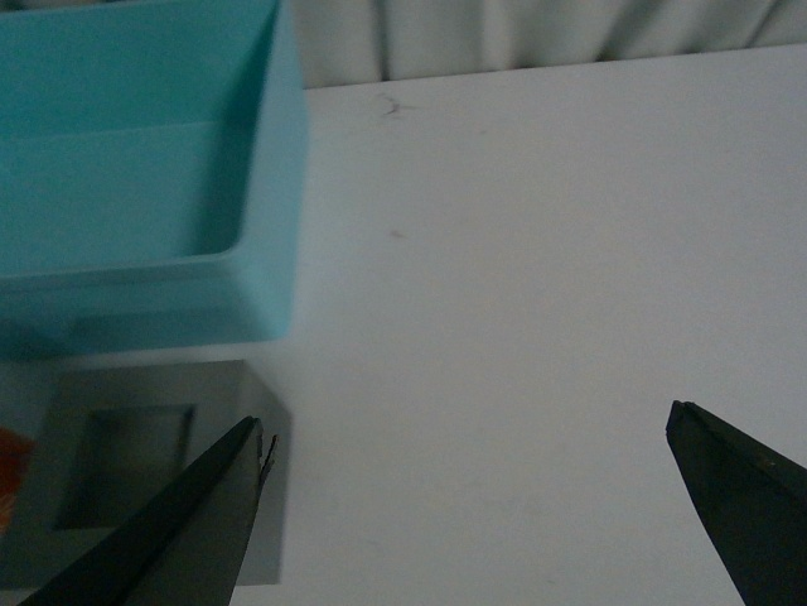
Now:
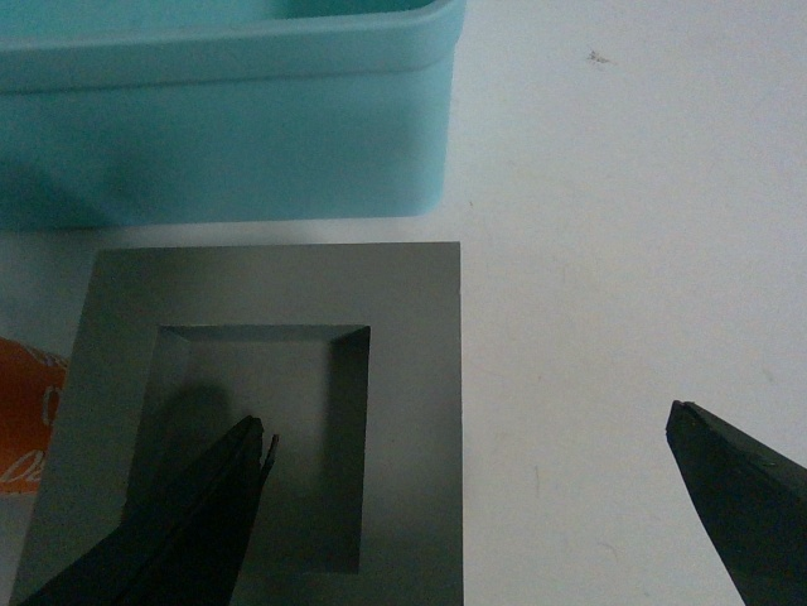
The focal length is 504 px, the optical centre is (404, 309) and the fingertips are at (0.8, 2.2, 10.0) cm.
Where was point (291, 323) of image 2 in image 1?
[159, 405]
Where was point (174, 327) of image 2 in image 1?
[97, 411]
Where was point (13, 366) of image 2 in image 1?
[3, 441]
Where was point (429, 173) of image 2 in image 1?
[268, 317]
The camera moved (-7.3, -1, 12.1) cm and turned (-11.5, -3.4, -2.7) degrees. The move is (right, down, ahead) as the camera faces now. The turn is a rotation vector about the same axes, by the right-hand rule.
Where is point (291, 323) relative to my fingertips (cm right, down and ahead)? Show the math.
In image 1: (159, 405)
Lens distortion: small
With the camera's turn undone = (159, 405) rotated by (11.5, 3.4, 2.7) degrees = (197, 291)
Parallax in x = 197 - 291 = -94 px
Pixels from centre = 197 - 404 = -207 px
Depth = (focal length * move right - pixels from centre * move ahead) / parallax = (504 * (-7.3) - (-207) * 12.1) / (-94) = (-3679.2 - (-2504.7)) / (-94) = -1174.5 / (-94) = 12.5 cm
Right of the camera = (x - centre x) * depth / focal length = (291 - 404) * 12.5 / 504 = -2.8 cm
Down from the camera = (y - centre y) * depth / focal length = (323 - 309) * 12.5 / 504 = 0.3 cm
Offset = (right, down, depth) - fingertips = (-2.8, 0.3, 12.5) - (0.8, 2.2, 10.0) = (-3.6, -1.9, 2.5) cm
Between the fingers? no
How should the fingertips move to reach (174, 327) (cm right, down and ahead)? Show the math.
In image 1: (97, 411)
Lens distortion: small, but the shift is too small to rely on once the turn is undone
Depth by eye: about 12.3 cm
Right of the camera = (x - centre x) * depth / focal length = (174 - 404) * 12.3 / 504 = -5.6 cm
Down from the camera = (y - centre y) * depth / focal length = (327 - 309) * 12.3 / 504 = 0.4 cm
Offset = (right, down, depth) - fingertips = (-5.6, 0.4, 12.3) - (0.8, 2.2, 10.0) = (-6.4, -1.8, 2.3) cm
Between the fingers? no
